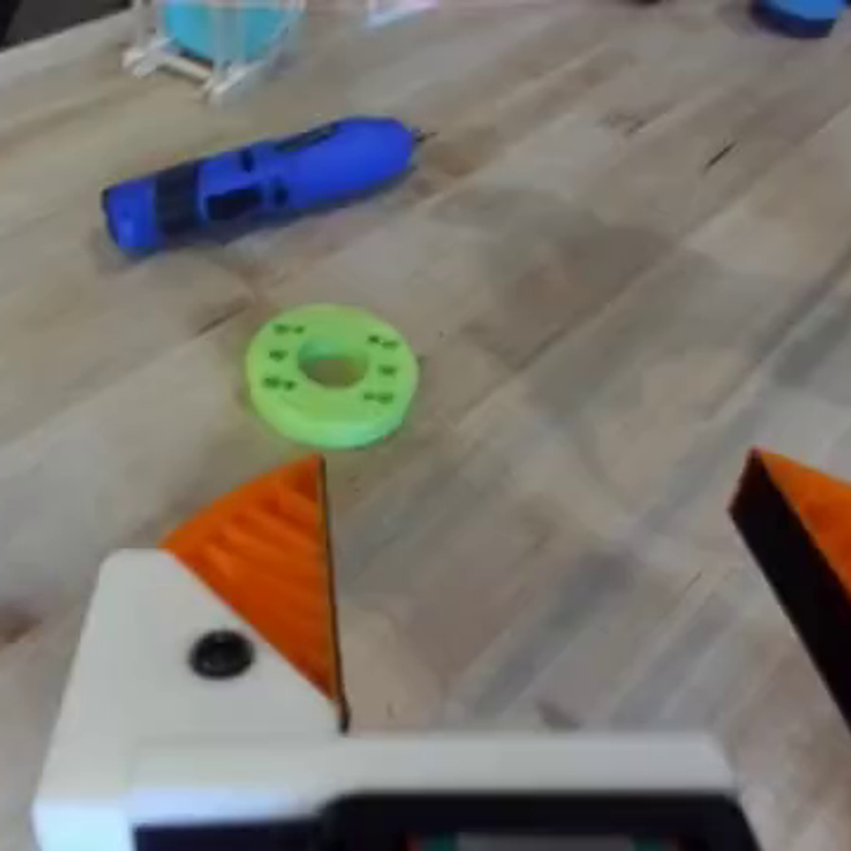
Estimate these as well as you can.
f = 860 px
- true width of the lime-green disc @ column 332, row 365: 8.8 centimetres.
